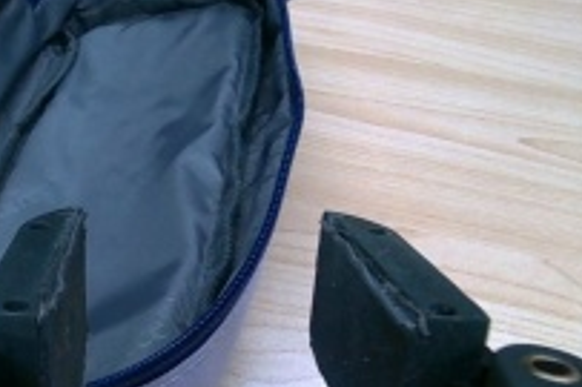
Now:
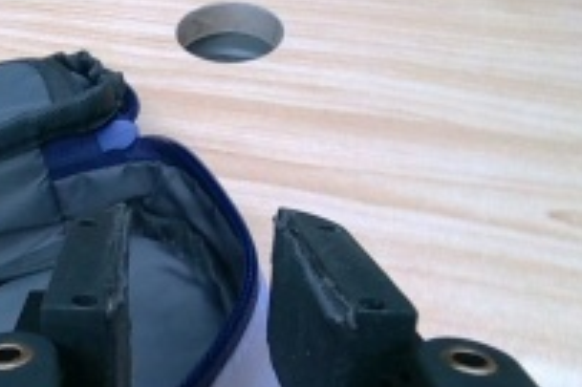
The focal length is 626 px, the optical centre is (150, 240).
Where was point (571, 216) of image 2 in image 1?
[538, 142]
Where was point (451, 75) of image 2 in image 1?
[445, 28]
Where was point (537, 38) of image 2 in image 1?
[521, 3]
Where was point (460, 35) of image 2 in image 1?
out of view
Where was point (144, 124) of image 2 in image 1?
hidden
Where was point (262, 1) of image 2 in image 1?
out of view
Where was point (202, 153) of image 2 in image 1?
hidden
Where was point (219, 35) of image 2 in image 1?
out of view
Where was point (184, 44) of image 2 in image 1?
out of view
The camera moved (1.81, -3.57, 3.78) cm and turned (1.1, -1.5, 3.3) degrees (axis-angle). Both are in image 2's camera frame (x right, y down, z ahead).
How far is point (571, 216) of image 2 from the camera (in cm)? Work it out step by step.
In image 1: (538, 142)
Lens distortion: small
Corrected for the turn = (538, 142) rotated by (-1.1, 1.5, -3.3) degrees = (554, 130)
Shift in y = 130 - 216 = -86 px
Pixels from centre = 130 - 240 = -110 px
Depth = (focal length × move down - pixels from centre × move ahead) / shift = (626 × (-3.57) - (-110) × 3.78) / (-86) = (-2234.82 - (-415.8)) / (-86) = -1819.02 / (-86) = 21.2 cm
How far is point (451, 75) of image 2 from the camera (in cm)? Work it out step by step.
In image 1: (445, 28)
Lens distortion: small
Corrected for the turn = (445, 28) rotated by (-1.1, 1.5, -3.3) degrees = (451, 22)
Shift in y = 22 - 75 = -53 px
Pixels from centre = 22 - 240 = -218 px
Depth = (focal length × move down - pixels from centre × move ahead) / shift = (626 × (-3.57) - (-218) × 3.78) / (-53) = (-2234.82 - (-824.04)) / (-53) = -1410.78 / (-53) = 26.6 cm
